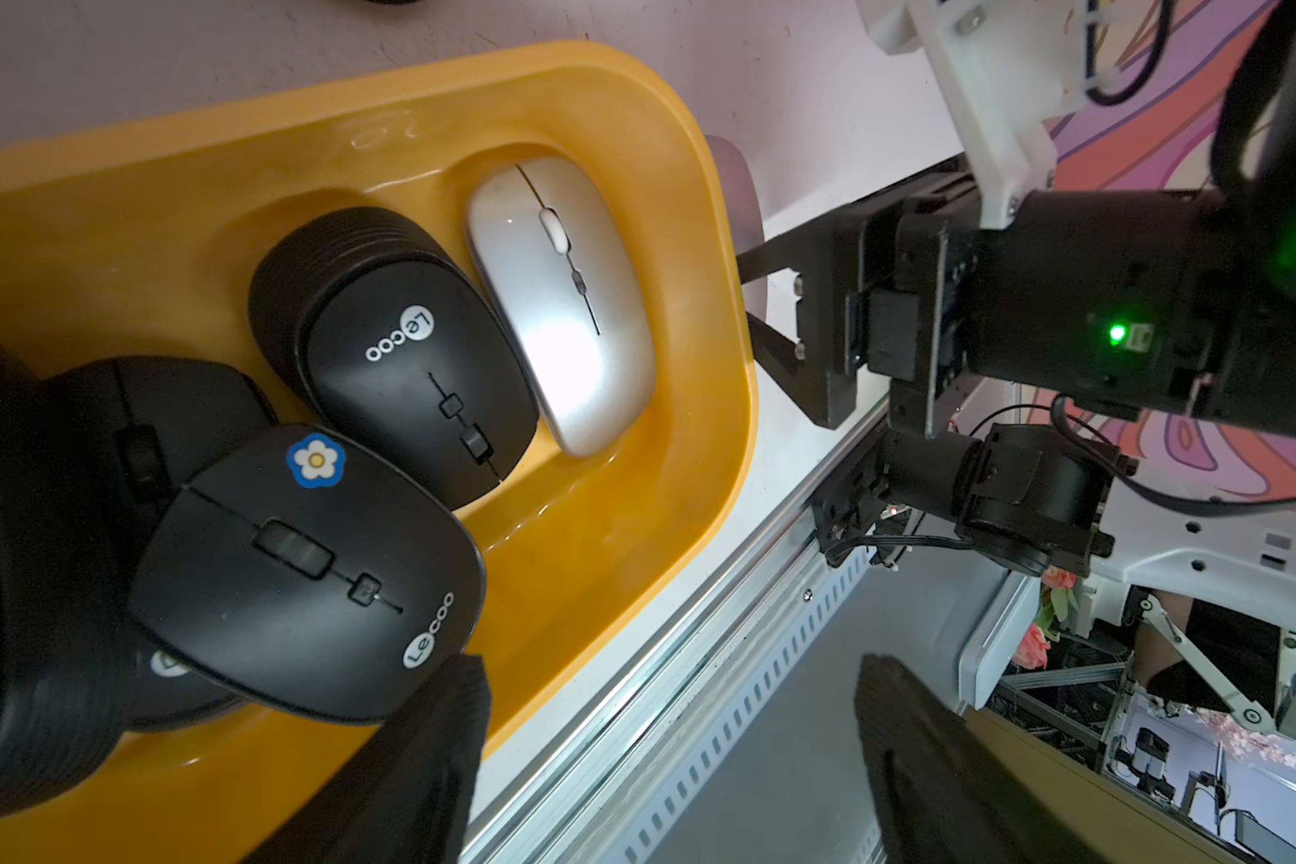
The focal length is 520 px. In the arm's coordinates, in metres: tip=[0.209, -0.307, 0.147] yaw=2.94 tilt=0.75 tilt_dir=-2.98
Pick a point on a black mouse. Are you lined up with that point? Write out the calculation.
Black mouse: at (307, 585)
Spot straight below the gripper: (457, 495)
Error right in the image ≈ -0.046 m
Error up in the image ≈ -0.001 m
Image right, in the arm's axes = (cos(yaw), sin(yaw)) = (cos(2.94), sin(2.94)) = (-0.980, 0.200)
Image up, in the arm's axes = (-sin(yaw), cos(yaw)) = (-0.200, -0.980)
Move = error right × image right + error up × image up = -0.046 × (-0.980, 0.200) + (-0.001) × (-0.200, -0.980) = (0.045, -0.008) m
Target = tip + move = (0.209, -0.307) + (0.045, -0.008) = (0.254, -0.315) m
Distance to move = √(0.045² + (-0.008)²) = 0.046 m
Lined up (within 0.02 m)? 0.046 ≥ 0.02, so no
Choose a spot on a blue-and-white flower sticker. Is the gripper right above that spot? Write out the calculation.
Blue-and-white flower sticker: at (318, 460)
Spot straight below the gripper: (457, 495)
Error right in the image ≈ -0.039 m
Error up in the image ≈ 0.026 m
Image right, in the arm's axes = (cos(yaw), sin(yaw)) = (cos(2.94), sin(2.94)) = (-0.980, 0.200)
Image up, in the arm's axes = (-sin(yaw), cos(yaw)) = (-0.200, -0.980)
Move = error right × image right + error up × image up = -0.039 × (-0.980, 0.200) + 0.026 × (-0.200, -0.980) = (0.033, -0.033) m
Target = tip + move = (0.209, -0.307) + (0.033, -0.033) = (0.242, -0.340) m
Distance to move = √(0.033² + (-0.033)²) = 0.047 m
Lined up (within 0.02 m)? 0.047 ≥ 0.02, so no
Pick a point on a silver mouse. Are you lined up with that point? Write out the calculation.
Silver mouse: at (544, 238)
Spot straight below the gripper: (457, 495)
Error right in the image ≈ 0.038 m
Error up in the image ≈ 0.080 m
Image right, in the arm's axes = (cos(yaw), sin(yaw)) = (cos(2.94), sin(2.94)) = (-0.980, 0.200)
Image up, in the arm's axes = (-sin(yaw), cos(yaw)) = (-0.200, -0.980)
Move = error right × image right + error up × image up = 0.038 × (-0.980, 0.200) + 0.080 × (-0.200, -0.980) = (-0.053, -0.071) m
Target = tip + move = (0.209, -0.307) + (-0.053, -0.071) = (0.156, -0.378) m
Distance to move = √((-0.053)² + (-0.071)²) = 0.089 m
Lined up (within 0.02 m)? 0.089 ≥ 0.02, so no
